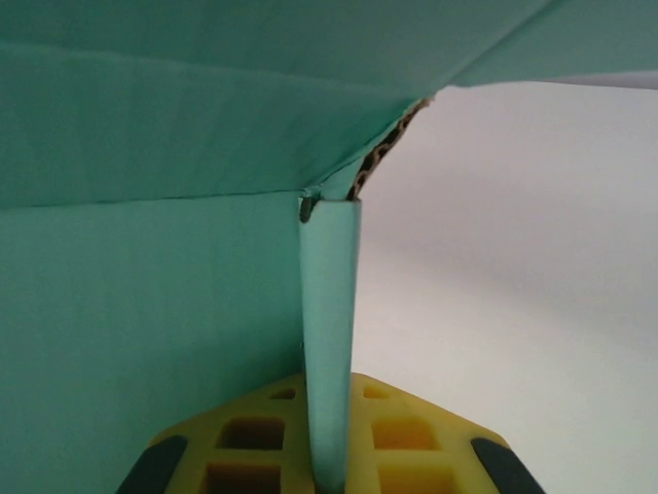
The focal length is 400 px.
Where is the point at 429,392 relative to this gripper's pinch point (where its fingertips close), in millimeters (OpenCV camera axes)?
(76, 79, 221)

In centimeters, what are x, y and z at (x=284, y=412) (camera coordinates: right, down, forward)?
(-0.9, 3.0, 7.3)

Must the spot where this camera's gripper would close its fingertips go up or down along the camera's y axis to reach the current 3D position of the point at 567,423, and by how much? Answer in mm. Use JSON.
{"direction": "down", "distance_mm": 86}

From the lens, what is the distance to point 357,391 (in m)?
0.081

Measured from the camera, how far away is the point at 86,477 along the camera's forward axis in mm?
83

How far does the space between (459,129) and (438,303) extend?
210 millimetres

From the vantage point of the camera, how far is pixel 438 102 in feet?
1.571

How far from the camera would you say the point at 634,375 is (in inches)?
10.77

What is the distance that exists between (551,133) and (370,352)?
0.931 ft

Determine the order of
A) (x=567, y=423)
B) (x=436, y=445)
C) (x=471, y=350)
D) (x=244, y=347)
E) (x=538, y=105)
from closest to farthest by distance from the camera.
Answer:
(x=436, y=445) < (x=244, y=347) < (x=567, y=423) < (x=471, y=350) < (x=538, y=105)

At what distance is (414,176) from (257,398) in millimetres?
384

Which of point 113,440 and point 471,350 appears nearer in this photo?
point 113,440

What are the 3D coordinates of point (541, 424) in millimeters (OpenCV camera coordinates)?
(147, 124, 278)

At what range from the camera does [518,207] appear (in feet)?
1.217

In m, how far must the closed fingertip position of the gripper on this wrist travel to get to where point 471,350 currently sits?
0.256

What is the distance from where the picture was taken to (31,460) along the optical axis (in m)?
0.077

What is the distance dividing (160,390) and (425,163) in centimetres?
39.8

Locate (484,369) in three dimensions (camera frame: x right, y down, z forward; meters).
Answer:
(0.118, 0.095, 0.308)

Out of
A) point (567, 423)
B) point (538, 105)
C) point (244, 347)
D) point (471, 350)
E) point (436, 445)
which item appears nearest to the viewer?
point (436, 445)

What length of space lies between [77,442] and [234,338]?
36 millimetres

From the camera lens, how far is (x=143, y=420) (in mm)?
84

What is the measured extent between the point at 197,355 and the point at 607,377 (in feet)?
0.992

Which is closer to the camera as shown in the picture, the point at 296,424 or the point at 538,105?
the point at 296,424

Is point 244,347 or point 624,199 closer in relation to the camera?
point 244,347

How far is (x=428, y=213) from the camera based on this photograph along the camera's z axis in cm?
40.2

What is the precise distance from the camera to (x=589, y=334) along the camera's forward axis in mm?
296

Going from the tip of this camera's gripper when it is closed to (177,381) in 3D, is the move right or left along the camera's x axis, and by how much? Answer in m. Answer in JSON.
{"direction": "left", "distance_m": 0.034}
